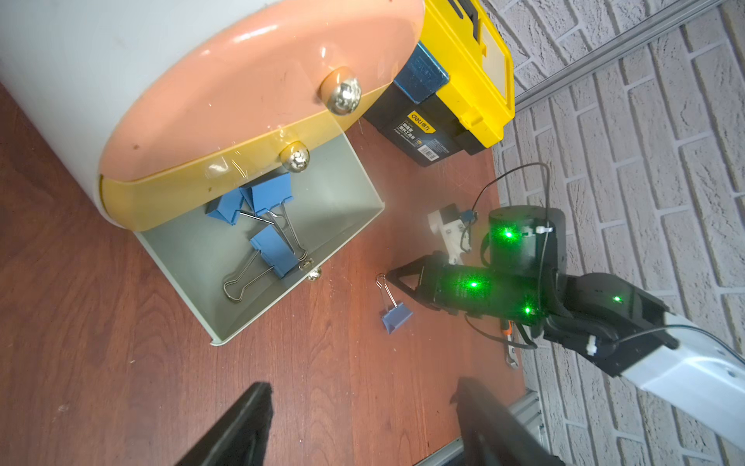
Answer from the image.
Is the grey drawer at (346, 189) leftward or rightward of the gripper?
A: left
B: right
A

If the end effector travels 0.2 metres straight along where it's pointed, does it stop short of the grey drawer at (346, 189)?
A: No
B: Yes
B

